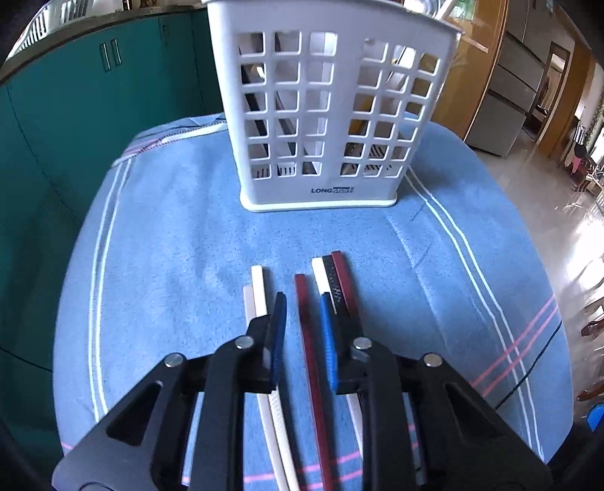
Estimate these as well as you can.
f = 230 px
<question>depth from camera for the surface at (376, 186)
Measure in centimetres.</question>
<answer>17.3</answer>
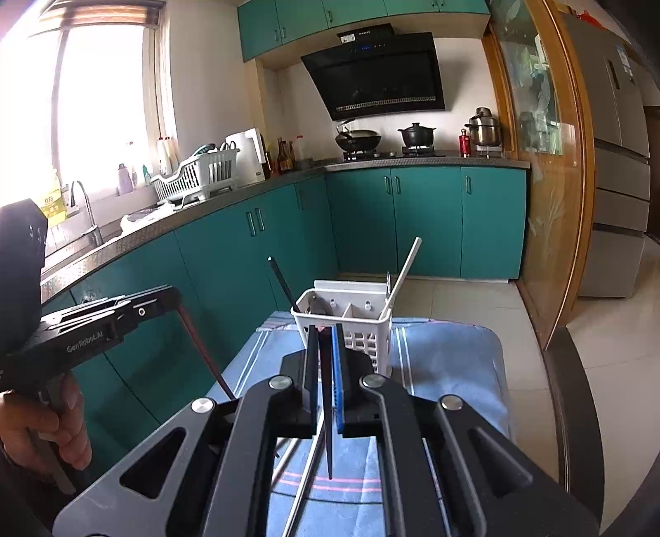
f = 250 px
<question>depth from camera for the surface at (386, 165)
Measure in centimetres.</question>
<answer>135.2</answer>
